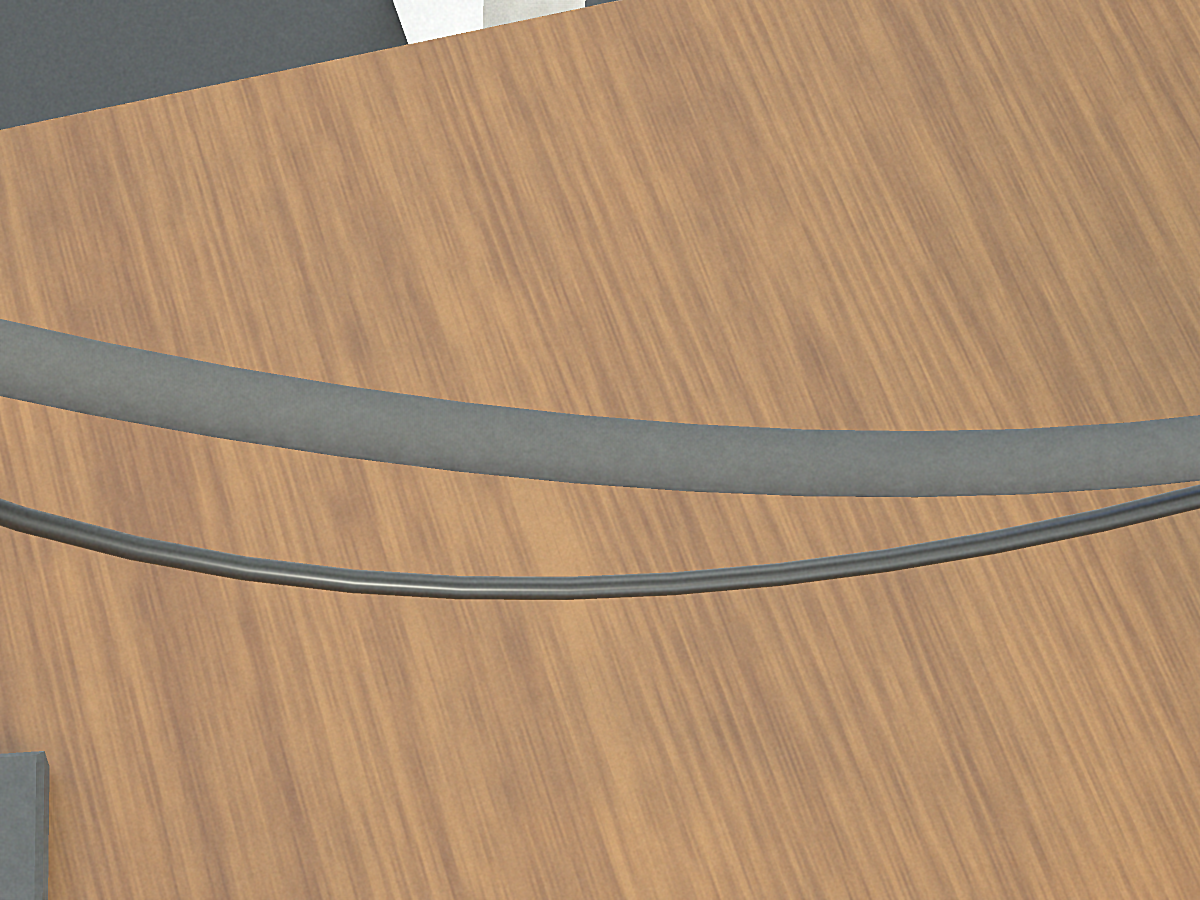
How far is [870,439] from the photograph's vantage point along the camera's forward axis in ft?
1.687

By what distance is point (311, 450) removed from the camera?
0.482 m

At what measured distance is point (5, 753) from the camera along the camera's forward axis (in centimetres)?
73.2

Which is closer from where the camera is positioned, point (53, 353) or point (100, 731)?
point (53, 353)

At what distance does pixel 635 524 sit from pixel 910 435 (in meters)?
0.285

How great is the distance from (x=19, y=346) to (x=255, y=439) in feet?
0.156

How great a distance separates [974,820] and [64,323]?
1.059ft

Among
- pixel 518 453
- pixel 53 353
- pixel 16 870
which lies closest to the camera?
pixel 53 353

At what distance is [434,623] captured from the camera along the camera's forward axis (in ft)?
2.542

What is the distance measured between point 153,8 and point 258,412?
1.474m

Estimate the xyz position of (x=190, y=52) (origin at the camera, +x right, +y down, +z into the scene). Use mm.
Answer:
(-295, -286, 1868)

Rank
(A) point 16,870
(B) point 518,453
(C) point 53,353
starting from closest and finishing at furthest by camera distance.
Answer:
1. (C) point 53,353
2. (B) point 518,453
3. (A) point 16,870

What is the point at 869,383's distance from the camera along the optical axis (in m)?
0.827

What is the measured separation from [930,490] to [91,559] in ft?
1.124

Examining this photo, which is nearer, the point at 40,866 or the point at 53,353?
the point at 53,353

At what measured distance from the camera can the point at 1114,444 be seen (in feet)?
1.704

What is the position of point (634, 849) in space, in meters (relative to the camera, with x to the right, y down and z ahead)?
(0.010, 0.114, 0.741)

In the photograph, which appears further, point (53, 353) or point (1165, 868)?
point (1165, 868)

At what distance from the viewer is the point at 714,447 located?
1.655 feet

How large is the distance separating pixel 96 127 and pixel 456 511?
0.620ft

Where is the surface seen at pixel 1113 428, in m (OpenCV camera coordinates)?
(0.103, -0.004, 0.522)

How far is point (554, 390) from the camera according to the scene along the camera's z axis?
0.819 meters

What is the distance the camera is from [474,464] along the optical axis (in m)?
0.491
